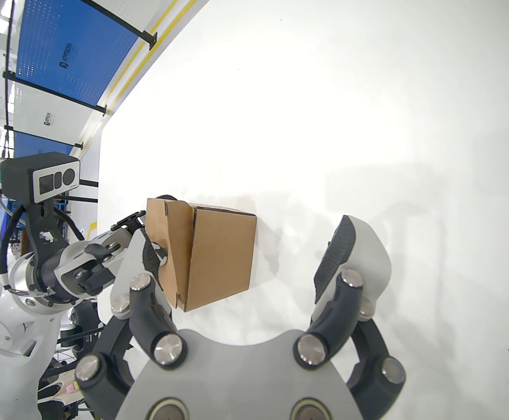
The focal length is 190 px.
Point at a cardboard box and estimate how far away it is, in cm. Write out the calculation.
Position in the image: (209, 244)
Opposite edges: (191, 309), (202, 205)
Apparent span = sqrt((202 - 191)**2 + (309 - 205)**2) = 105 px
Physical span ~ 8.5 cm
Depth = focal length * physical span / apparent span = 190 * 8.5 / 105 = 15.4 cm
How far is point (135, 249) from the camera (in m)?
0.102
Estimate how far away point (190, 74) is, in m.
0.309
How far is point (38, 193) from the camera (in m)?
0.167
